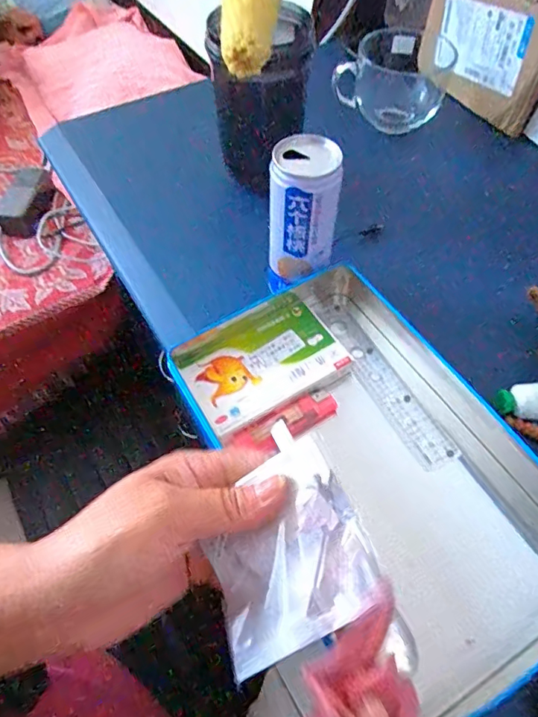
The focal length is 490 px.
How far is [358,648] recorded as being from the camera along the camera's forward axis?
0.556ft

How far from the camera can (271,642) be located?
20.0cm

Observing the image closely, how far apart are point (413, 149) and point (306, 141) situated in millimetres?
322

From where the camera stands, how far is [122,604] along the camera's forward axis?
0.678ft

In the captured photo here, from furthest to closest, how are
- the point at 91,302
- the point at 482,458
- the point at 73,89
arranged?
the point at 73,89
the point at 91,302
the point at 482,458

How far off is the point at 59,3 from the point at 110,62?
14.31 inches

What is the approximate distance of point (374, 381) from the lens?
1.248 ft

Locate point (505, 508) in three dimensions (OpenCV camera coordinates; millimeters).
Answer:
(158, 100, 325)

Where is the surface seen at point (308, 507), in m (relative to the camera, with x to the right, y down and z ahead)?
(0.017, 0.065, 0.212)

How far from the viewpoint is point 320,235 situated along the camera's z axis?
374 millimetres

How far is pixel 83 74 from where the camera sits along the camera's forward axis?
117.4cm

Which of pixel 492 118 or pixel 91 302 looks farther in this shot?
pixel 91 302

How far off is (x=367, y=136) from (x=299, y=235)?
11.94 inches

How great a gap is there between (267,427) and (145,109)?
18.61 inches

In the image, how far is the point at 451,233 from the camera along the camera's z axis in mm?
653

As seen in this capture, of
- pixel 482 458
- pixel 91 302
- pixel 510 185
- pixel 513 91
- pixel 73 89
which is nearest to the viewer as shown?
pixel 482 458

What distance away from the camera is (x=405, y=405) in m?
0.367

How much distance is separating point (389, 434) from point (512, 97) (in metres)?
0.445

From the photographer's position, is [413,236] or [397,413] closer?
[397,413]

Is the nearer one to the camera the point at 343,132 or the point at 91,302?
the point at 343,132

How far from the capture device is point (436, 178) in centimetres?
62.1

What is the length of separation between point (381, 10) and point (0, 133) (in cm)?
86.5

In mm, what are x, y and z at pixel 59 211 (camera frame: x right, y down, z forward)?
(-365, -256, 848)
